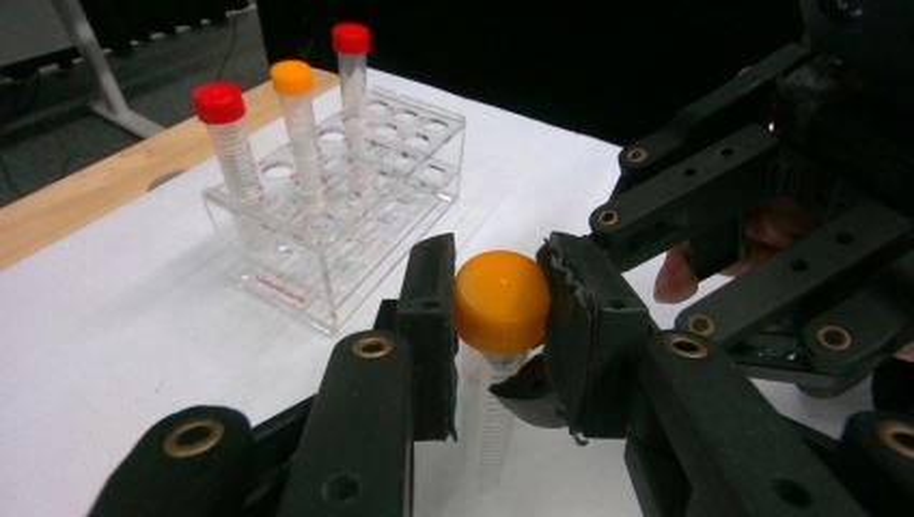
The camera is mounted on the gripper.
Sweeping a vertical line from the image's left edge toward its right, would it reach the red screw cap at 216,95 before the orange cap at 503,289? Yes.
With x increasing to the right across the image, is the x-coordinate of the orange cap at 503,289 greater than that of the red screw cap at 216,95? Yes.
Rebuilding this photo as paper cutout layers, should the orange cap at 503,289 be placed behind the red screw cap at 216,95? No.
